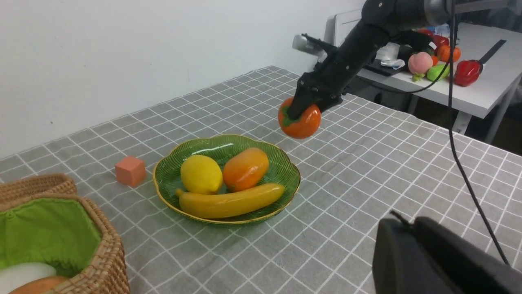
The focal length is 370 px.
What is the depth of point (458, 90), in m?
1.21
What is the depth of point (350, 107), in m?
1.03
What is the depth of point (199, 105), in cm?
95.7
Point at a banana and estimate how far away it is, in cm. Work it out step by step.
Position in the image: (231, 204)
Edges: (179, 204), (278, 198)
Size in pixels = √((278 - 179)² + (204 - 198)²) = 99 px
Actual size ≈ 16.2 cm
Distance = focal length · actual size / size in pixels = 370 · 16.2 / 99 = 60.5 cm
